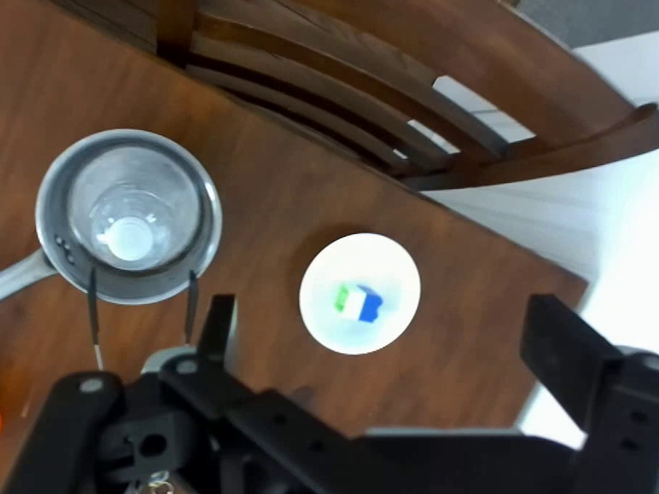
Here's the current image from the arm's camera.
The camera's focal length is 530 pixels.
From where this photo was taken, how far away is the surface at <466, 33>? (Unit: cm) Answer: 43.8 cm
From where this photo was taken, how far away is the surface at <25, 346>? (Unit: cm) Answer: 53.2 cm
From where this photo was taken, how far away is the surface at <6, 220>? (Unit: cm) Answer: 50.1 cm
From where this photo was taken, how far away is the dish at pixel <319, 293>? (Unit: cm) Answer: 60.7 cm
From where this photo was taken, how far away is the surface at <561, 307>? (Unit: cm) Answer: 14.9 cm
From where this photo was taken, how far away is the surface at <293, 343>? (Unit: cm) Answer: 62.7 cm
